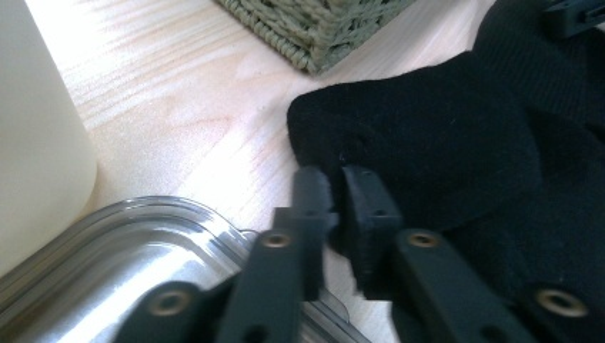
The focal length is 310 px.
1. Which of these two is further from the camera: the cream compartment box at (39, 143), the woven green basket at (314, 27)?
the woven green basket
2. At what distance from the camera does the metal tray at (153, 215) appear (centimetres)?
9.7 centimetres
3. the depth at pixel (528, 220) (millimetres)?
113 millimetres
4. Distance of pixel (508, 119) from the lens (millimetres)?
150 millimetres
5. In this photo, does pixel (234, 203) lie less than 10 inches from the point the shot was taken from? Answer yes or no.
yes
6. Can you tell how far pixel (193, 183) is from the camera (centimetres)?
10.7 centimetres
